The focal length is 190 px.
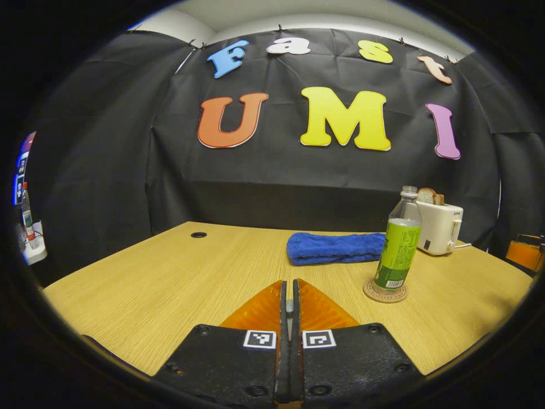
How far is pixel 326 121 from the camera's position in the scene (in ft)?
1.915

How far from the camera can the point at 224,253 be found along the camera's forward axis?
17.19 inches

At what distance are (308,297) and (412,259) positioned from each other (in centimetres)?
21.3

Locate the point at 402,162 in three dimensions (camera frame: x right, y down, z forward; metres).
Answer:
(0.479, -0.185, 0.531)

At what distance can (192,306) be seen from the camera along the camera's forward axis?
0.216 m

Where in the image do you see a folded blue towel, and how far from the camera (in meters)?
(335, 248), 0.386 meters

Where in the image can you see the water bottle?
(399,245)

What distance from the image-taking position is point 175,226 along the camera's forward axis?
0.757 metres

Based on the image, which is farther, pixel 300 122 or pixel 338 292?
pixel 300 122

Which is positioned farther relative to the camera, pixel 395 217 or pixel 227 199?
pixel 227 199

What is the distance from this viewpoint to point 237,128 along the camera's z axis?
2.172ft

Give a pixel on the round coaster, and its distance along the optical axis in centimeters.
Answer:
[385,292], 22.5 centimeters

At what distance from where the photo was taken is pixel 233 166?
0.664 meters

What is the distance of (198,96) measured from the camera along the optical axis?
68.2cm

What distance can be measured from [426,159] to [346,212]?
42.4cm

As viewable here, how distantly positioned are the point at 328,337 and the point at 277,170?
0.607 m

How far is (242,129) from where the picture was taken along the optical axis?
0.658m

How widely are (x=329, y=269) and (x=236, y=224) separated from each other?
43.1 cm

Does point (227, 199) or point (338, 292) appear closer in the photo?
point (338, 292)

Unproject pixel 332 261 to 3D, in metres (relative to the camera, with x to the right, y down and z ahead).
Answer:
(0.137, 0.150, 0.382)
